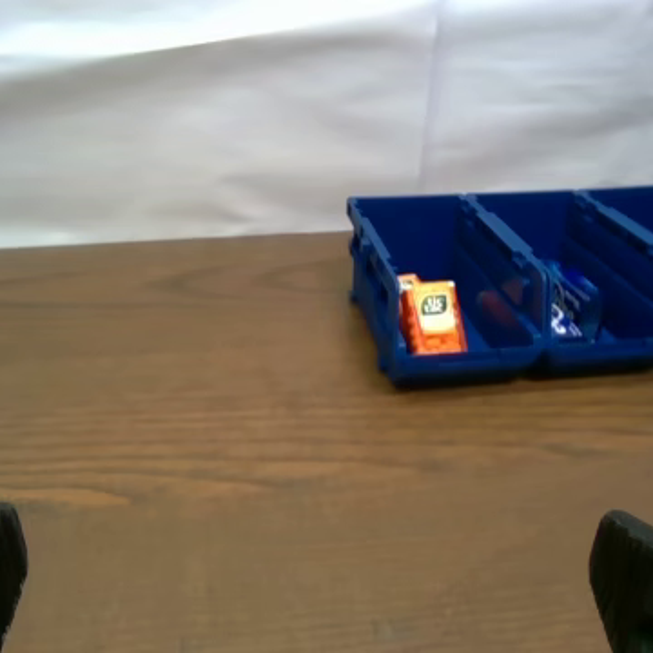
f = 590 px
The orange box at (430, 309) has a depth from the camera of 0.400 meters.
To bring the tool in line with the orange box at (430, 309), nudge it right.
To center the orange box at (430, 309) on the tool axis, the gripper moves 0.072 meters to the right and 0.093 meters down.
